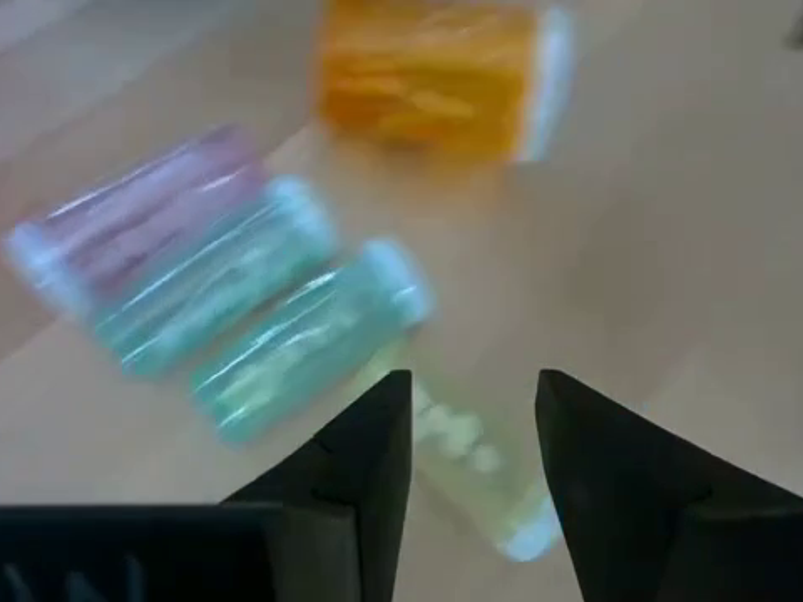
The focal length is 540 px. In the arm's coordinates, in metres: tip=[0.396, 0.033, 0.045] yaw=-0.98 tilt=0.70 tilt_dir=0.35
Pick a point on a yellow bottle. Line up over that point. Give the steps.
Yellow bottle: pixel (467, 470)
Going straight down, the gripper lands at: (420, 430)
Error right in the image ~ 0.014 m
Error up in the image ~ -0.012 m
Image right, in the arm's axes = (cos(yaw), sin(yaw)) = (cos(-0.98), sin(-0.98)) = (0.557, -0.830)
Image up, in the arm's axes = (-sin(yaw), cos(yaw)) = (0.830, 0.557)
Move = error right * image right + error up * image up = 0.014 * (0.557, -0.830) + (-0.012) * (0.830, 0.557) = (-0.002, -0.018) m
Goal = tip + move = (0.396, 0.033) + (-0.002, -0.018) = (0.394, 0.015) m
Length of the move = sqrt((-0.002)**2 + (-0.018)**2) = 0.018 m
Lined up before moving (within 0.02 m)? 0.018 < 0.02, so yes
